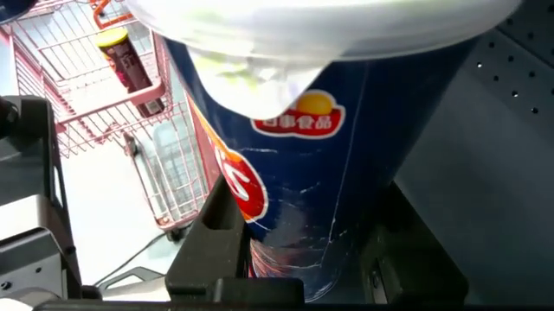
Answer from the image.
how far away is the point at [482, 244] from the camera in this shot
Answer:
It's roughly 21.3 centimeters from the lens.
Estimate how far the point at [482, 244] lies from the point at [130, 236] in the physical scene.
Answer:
Around 124.5 centimeters, point to point.
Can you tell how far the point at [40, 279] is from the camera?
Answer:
Depth: 34.8 centimeters.
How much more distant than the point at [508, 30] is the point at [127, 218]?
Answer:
93.5 centimeters.
